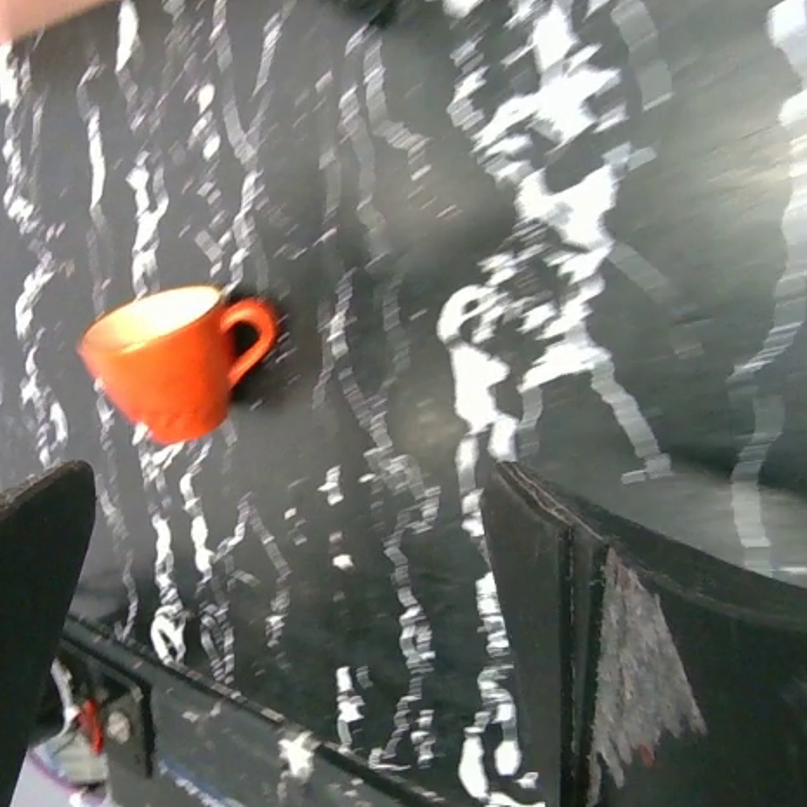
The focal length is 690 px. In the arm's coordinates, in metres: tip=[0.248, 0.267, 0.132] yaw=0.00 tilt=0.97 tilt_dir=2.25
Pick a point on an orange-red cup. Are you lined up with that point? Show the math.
Orange-red cup: at (160, 354)
Going straight down, the gripper lands at: (520, 400)
Gap right in the image ≈ -0.128 m
Gap up in the image ≈ 0.010 m
Image right, in the arm's axes = (cos(yaw), sin(yaw)) = (cos(0.00), sin(0.00)) = (1.000, 0.000)
Image up, in the arm's axes = (-sin(yaw), cos(yaw)) = (0.000, 1.000)
Move = gap right × image right + gap up × image up = -0.128 × (1.000, 0.000) + 0.010 × (0.000, 1.000) = (-0.128, 0.010) m
Goal = tip + move = (0.248, 0.267) + (-0.128, 0.010) = (0.120, 0.277) m
Length of the move = √((-0.128)² + 0.010²) = 0.128 m
Lined up (within 0.02 m)? 0.128 ≥ 0.02, so no
